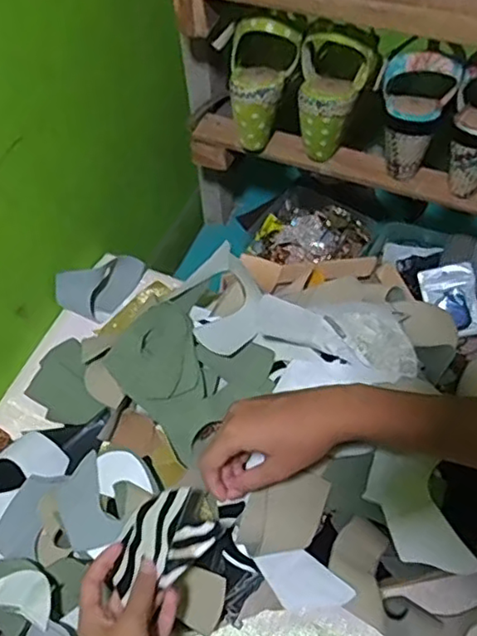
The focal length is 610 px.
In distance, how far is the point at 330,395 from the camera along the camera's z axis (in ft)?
1.52

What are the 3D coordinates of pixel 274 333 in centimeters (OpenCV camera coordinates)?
(3.4, 1.6, 59.3)

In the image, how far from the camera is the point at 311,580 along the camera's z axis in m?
0.51

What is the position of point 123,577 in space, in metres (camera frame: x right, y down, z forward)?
(-0.095, 0.214, 0.483)

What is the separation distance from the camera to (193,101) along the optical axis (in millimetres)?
876

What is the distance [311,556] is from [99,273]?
0.44 meters

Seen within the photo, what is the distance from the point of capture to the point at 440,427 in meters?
0.44

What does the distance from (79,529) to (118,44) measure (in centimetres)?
57.1

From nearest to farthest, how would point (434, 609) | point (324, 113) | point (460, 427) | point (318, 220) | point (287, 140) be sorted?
point (460, 427) → point (434, 609) → point (324, 113) → point (287, 140) → point (318, 220)

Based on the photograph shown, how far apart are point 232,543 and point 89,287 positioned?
0.38 meters

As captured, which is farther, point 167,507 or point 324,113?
point 324,113

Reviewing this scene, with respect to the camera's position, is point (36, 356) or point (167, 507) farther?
point (36, 356)

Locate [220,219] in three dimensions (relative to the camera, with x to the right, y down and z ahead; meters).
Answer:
(-0.032, -0.164, 1.055)

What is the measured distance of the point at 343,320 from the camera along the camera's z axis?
592mm

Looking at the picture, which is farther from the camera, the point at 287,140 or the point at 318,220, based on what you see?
the point at 318,220

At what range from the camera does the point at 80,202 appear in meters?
0.80

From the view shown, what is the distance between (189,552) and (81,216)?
496mm

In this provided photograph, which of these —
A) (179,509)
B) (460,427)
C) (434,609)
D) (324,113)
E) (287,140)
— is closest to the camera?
(460,427)

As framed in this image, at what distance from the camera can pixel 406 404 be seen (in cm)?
44.4

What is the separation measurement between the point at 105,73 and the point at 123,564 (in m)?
0.58

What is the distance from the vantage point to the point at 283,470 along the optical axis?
1.531 ft

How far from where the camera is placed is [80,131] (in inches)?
29.54

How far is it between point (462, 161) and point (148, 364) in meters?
0.40
